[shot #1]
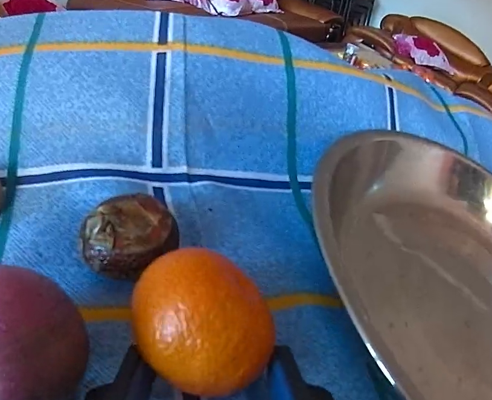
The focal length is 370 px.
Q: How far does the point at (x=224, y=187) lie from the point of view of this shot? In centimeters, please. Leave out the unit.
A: 19.6
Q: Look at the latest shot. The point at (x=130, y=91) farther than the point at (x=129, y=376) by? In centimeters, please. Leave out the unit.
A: 10.3
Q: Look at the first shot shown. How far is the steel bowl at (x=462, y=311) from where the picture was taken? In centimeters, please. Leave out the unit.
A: 17.8
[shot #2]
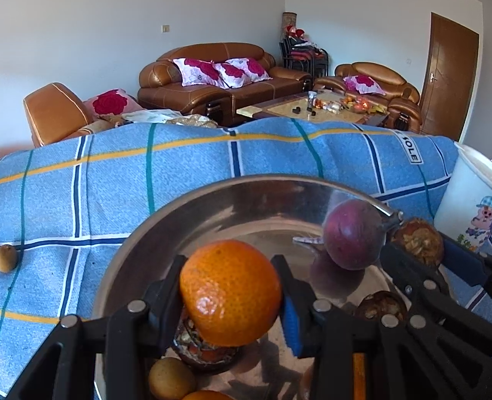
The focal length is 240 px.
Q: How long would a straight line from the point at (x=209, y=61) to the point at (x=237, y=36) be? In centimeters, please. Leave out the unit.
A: 97.1
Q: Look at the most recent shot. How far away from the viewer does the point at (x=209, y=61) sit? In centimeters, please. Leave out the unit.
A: 230.5
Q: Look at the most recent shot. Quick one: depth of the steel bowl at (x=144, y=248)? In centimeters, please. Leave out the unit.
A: 14.7
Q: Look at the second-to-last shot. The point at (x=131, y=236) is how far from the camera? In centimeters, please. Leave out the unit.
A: 13.4
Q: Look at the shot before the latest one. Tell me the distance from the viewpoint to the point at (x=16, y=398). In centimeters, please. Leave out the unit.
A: 6.6
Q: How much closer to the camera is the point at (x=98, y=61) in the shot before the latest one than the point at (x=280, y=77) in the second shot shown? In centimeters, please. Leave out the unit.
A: 266.6
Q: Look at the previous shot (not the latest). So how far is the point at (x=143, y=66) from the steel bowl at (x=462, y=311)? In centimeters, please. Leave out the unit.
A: 22.6
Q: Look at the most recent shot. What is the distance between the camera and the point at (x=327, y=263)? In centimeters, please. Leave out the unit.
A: 17.8
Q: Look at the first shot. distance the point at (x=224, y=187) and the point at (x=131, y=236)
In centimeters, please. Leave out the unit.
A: 7.2
